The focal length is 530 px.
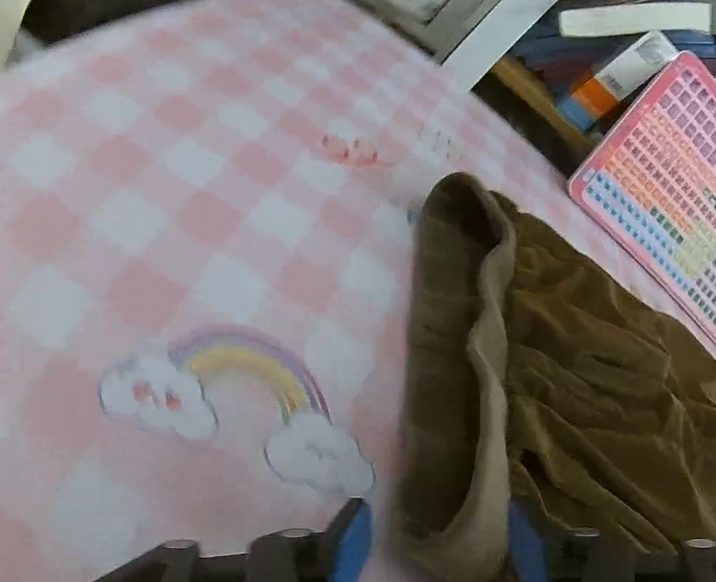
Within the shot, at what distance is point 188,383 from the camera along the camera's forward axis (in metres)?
0.176

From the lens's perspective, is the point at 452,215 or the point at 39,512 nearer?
the point at 39,512

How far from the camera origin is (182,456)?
0.159 meters

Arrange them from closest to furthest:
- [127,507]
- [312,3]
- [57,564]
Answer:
[57,564] → [127,507] → [312,3]

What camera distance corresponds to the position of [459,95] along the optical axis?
483 millimetres

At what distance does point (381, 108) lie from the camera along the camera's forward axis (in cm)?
37.3

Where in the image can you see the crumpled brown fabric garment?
(618, 389)

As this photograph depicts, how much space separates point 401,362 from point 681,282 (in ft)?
1.461

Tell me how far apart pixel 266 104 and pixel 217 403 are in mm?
192

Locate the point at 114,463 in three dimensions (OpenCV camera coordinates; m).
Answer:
(-0.076, 0.049, 0.145)

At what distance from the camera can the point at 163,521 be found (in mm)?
143

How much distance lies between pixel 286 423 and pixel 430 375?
0.247 feet

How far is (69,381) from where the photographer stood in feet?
0.501

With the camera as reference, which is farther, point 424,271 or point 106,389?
point 424,271

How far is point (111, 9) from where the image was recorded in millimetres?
267

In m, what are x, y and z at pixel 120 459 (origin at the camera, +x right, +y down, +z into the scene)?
(-0.075, 0.048, 0.148)

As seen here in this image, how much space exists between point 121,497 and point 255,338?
0.081 meters

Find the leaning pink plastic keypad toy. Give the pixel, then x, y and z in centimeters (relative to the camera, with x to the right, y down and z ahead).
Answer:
(697, 190), at (35.6, -12.3, 48.4)

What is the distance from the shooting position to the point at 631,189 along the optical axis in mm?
486
